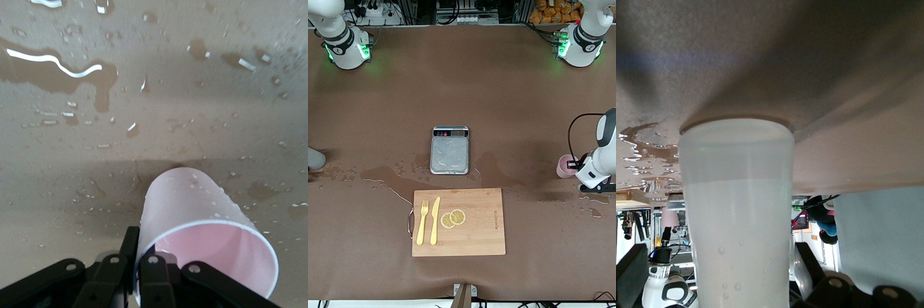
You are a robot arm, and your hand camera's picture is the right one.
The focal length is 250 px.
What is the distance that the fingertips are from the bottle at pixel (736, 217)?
52 millimeters
